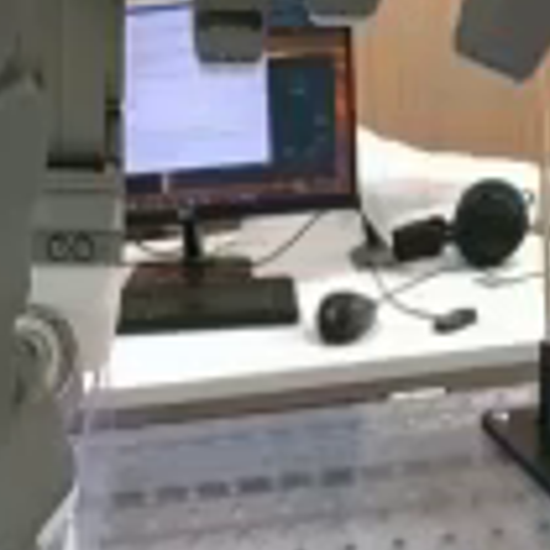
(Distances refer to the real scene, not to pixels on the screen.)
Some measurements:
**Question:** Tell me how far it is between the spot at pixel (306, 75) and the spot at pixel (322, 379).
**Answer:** Between the spot at pixel (306, 75) and the spot at pixel (322, 379), the distance is 45 cm.

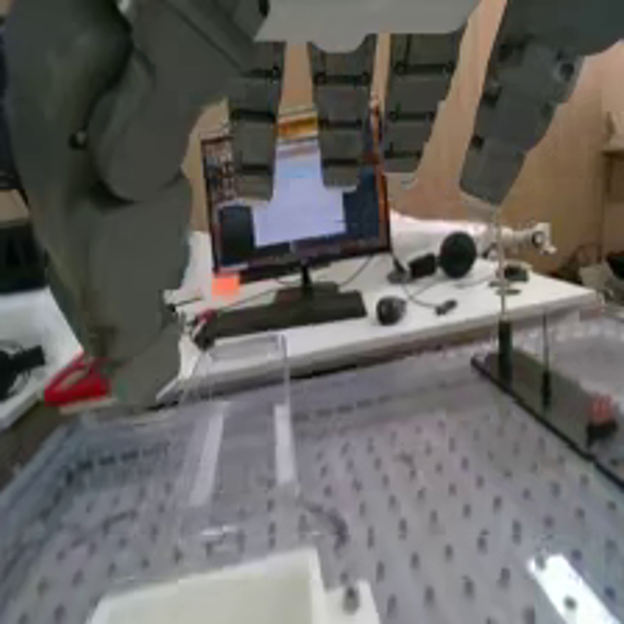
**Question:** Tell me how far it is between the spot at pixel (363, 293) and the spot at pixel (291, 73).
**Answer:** Between the spot at pixel (363, 293) and the spot at pixel (291, 73), the distance is 182 cm.

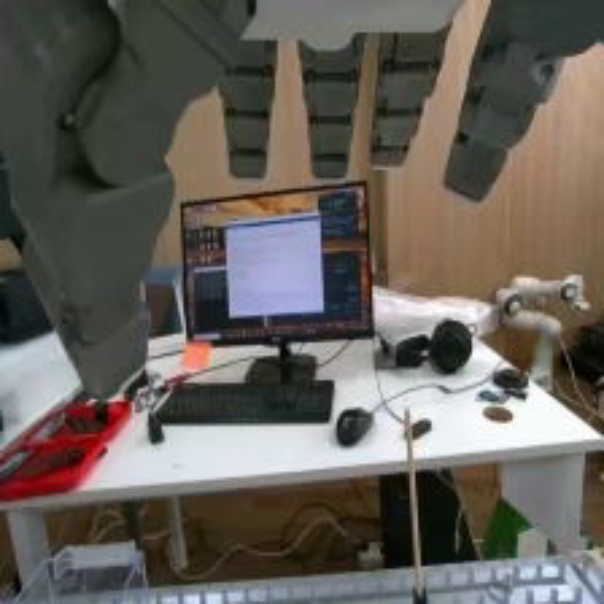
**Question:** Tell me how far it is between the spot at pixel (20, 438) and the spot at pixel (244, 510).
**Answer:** Between the spot at pixel (20, 438) and the spot at pixel (244, 510), the distance is 112 cm.

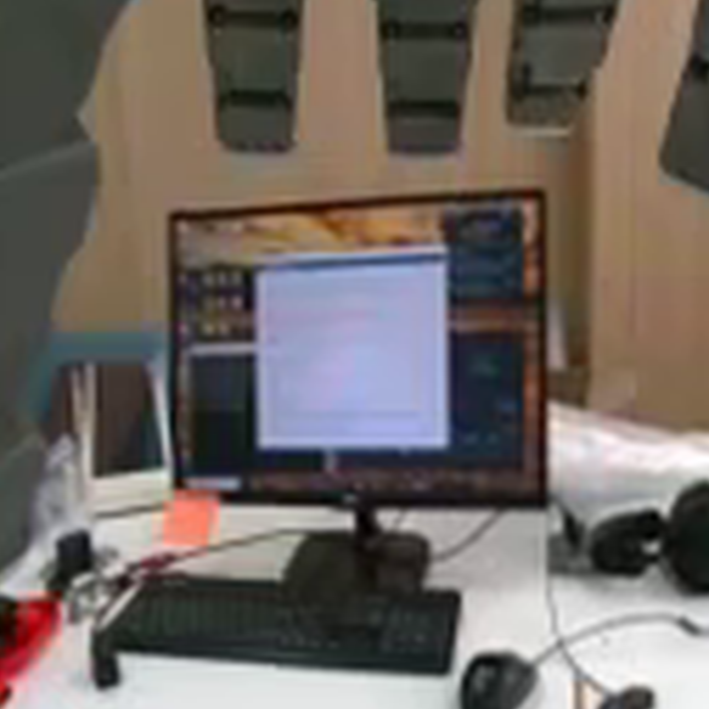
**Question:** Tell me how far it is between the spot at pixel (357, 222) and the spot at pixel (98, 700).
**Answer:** Between the spot at pixel (357, 222) and the spot at pixel (98, 700), the distance is 56 cm.

